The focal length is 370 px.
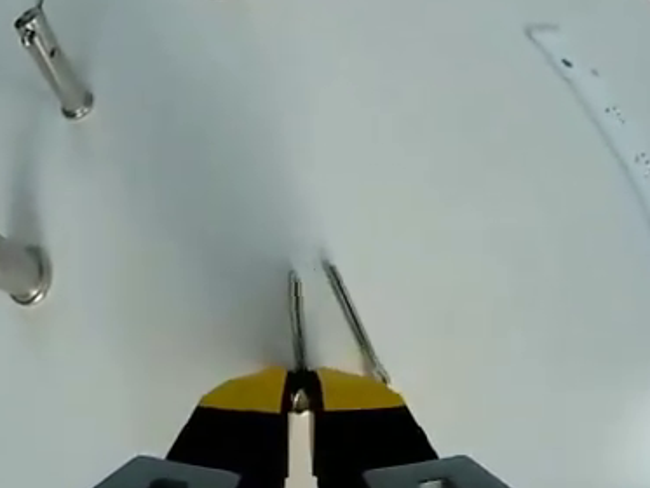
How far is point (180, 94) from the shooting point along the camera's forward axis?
15.8cm

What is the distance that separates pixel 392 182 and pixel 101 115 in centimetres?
14.3

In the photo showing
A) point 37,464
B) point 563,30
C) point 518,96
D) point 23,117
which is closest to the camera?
point 37,464

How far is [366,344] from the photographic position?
0.442 ft

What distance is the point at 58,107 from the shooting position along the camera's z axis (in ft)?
0.48

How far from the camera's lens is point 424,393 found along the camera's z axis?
0.13 meters

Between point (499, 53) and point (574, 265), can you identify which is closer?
point (574, 265)

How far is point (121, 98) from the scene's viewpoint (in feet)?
0.50

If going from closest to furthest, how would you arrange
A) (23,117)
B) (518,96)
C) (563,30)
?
(23,117), (518,96), (563,30)

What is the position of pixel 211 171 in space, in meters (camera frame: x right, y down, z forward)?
(-0.047, -0.030, 0.148)

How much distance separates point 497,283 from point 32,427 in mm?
208

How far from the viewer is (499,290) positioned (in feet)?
0.49

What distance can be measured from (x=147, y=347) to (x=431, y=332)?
10.9cm

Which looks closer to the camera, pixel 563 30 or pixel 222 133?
pixel 222 133

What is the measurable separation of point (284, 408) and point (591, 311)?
6.40 inches

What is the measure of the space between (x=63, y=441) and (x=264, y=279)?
0.11m

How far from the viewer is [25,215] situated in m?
0.13

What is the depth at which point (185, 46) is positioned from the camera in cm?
16.8

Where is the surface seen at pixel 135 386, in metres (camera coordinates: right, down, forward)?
(-0.068, 0.055, 0.118)

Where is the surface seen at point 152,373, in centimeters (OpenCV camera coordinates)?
(-6.2, 5.0, 12.0)

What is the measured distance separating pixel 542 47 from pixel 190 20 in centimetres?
24.9

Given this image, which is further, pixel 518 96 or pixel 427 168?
pixel 518 96

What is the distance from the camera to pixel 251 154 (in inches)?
6.02
